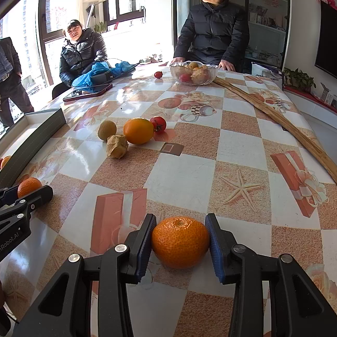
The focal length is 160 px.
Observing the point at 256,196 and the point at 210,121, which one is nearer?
the point at 256,196

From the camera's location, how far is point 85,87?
1.501ft

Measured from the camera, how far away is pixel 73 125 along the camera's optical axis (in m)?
0.257

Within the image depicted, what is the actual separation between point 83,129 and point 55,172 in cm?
9.5

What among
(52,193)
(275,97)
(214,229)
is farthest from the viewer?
(275,97)

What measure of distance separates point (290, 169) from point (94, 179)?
0.230m

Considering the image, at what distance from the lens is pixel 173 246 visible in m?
0.083

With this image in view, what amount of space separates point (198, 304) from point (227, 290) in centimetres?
2.3

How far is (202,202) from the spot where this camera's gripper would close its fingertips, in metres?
0.025

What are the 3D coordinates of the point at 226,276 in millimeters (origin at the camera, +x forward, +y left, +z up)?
(57, -25, -49)

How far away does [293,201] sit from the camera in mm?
124

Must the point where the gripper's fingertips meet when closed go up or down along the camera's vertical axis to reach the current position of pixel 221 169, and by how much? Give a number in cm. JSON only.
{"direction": "up", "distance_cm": 4.2}

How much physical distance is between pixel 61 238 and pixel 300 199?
24.3cm

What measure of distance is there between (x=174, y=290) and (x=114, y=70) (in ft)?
1.939

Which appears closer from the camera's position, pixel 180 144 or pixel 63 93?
pixel 180 144

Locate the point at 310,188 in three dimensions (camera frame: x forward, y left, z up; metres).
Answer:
(0.130, -0.163, -0.021)

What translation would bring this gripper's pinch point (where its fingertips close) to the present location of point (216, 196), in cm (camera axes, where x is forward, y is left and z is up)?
(1.2, -3.2, 1.8)

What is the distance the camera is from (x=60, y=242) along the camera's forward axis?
11.3 cm

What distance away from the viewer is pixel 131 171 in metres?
0.167

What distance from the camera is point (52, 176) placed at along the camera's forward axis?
171 millimetres

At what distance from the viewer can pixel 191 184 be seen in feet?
0.492

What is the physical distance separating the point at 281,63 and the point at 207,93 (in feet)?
5.598

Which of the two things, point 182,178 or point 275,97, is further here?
point 275,97

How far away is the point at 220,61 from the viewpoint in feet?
3.009

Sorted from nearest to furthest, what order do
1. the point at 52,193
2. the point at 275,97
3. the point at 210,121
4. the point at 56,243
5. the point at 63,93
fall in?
the point at 56,243
the point at 52,193
the point at 210,121
the point at 275,97
the point at 63,93

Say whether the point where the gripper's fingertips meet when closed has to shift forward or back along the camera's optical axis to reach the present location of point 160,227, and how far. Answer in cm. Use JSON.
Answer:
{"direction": "back", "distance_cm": 3.2}

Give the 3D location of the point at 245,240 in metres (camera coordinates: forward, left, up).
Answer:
(0.108, -0.061, -0.058)
